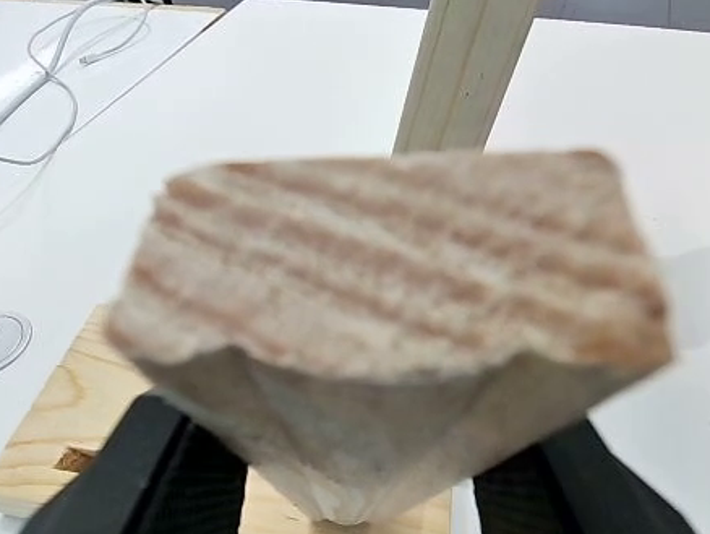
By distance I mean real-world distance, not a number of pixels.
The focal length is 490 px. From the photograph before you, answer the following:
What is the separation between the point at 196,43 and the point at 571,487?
73.3 cm

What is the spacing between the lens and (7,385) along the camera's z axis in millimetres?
311

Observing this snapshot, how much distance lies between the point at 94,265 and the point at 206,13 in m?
0.50

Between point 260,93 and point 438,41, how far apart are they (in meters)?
0.42

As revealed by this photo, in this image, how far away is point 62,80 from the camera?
0.63 meters

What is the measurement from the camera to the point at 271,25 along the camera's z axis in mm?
704

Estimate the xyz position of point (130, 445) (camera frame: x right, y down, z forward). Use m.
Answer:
(-0.029, 0.023, 0.061)

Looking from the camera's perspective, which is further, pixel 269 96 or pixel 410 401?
pixel 269 96

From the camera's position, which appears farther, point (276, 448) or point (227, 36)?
point (227, 36)

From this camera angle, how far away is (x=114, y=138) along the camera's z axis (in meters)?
0.53

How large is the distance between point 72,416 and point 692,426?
0.35m

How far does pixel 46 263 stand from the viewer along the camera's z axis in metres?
0.40

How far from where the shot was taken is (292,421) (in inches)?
2.13

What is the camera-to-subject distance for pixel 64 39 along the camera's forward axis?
27.81 inches

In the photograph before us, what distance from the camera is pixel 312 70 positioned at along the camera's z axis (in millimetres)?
604

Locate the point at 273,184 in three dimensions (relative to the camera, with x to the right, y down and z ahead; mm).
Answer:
(-9, -9, 58)

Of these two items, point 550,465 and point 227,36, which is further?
point 227,36

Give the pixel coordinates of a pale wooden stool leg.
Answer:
(393,307)
